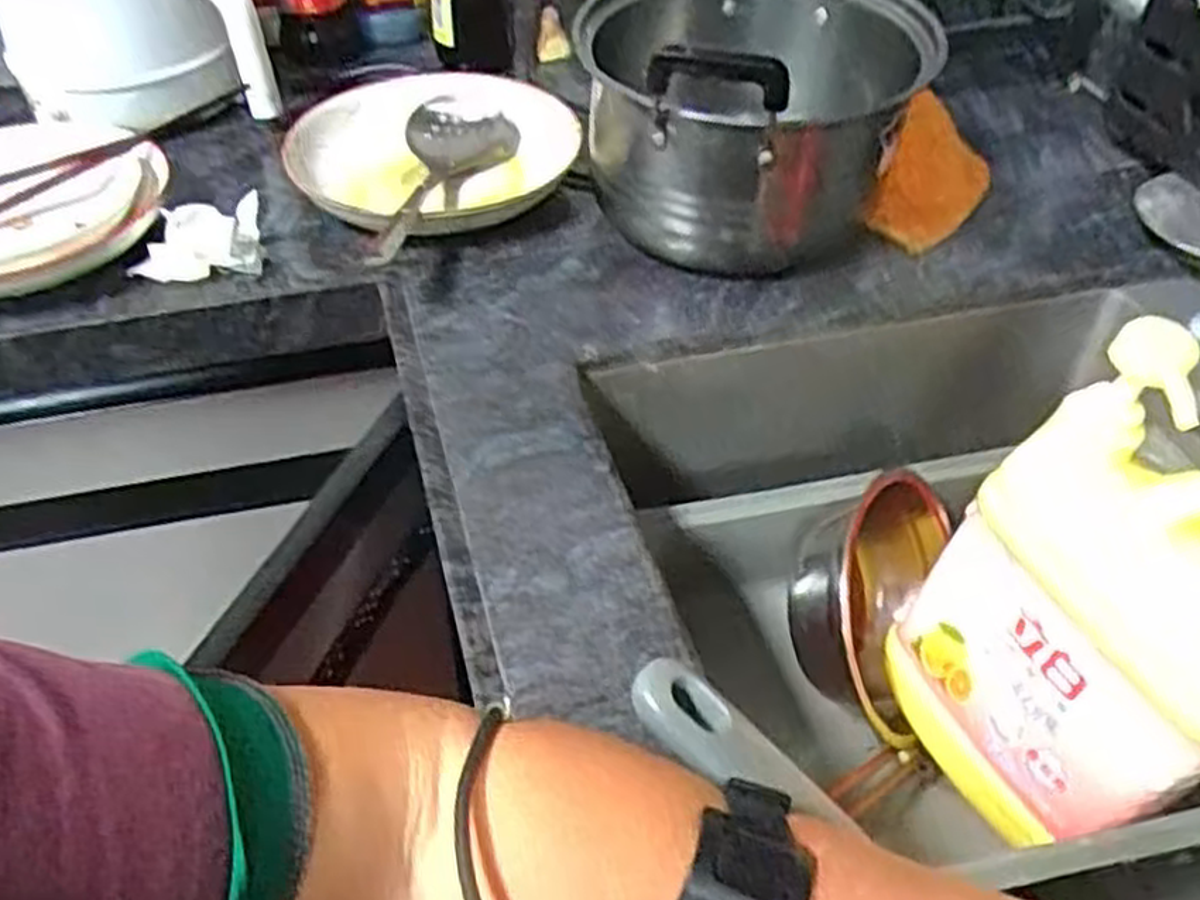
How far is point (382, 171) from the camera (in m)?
0.702
